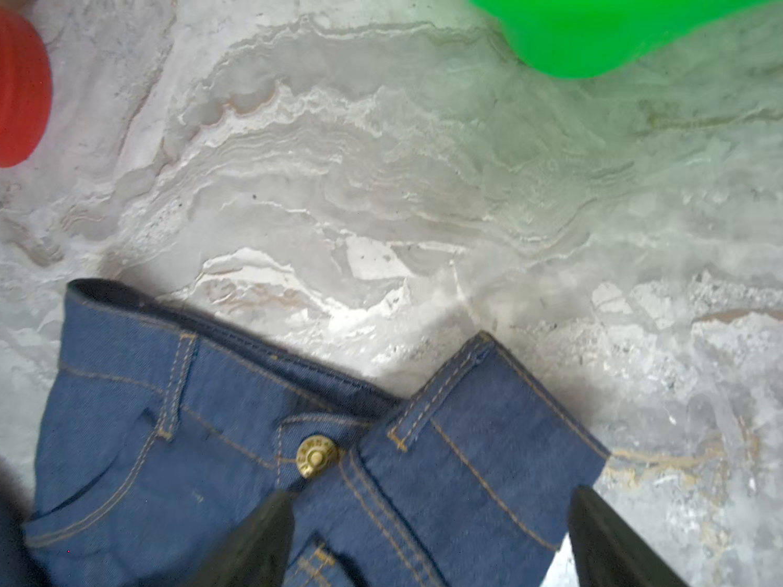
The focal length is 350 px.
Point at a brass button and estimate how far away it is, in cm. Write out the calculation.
Position in the image: (316, 455)
Edge pixels: (296, 467), (332, 440)
Apparent size = sqrt((332 - 296)^2 + (467 - 440)^2) = 45 px
Actual size: about 2.2 cm
Depth = focal length * actual size / apparent size = 350 * 2.2 / 45 = 17.1 cm
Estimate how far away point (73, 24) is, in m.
0.212
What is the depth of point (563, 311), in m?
0.156
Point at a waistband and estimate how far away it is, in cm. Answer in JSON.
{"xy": [466, 412], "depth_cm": 13.9}
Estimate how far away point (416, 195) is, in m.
0.169
